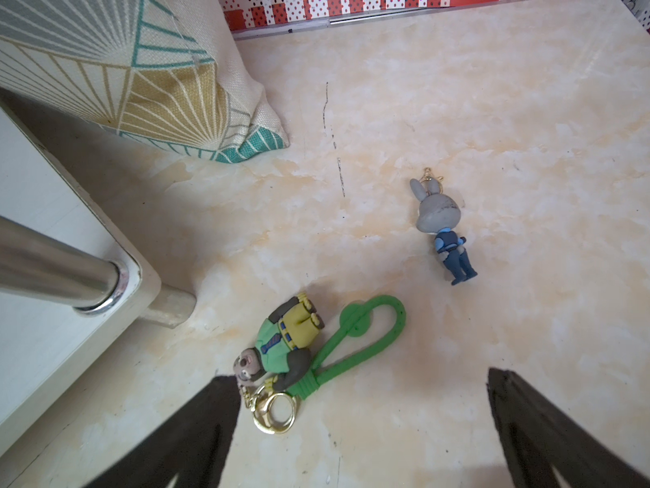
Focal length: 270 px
Input: What's the distance from the claw tips to the keychain at (x=282, y=351)?
Output: 4.0 inches
